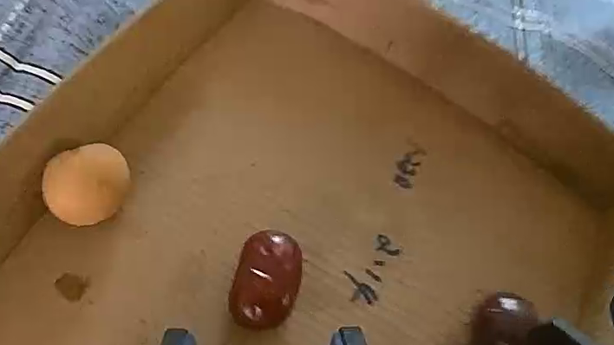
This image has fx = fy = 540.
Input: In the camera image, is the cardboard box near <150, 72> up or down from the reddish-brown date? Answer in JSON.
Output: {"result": "up"}
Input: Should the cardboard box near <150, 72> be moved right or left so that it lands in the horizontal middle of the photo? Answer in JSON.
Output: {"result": "right"}
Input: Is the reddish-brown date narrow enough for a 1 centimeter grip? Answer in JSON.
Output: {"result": false}
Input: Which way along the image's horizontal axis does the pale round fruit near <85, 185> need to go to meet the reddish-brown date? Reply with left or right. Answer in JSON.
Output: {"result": "right"}
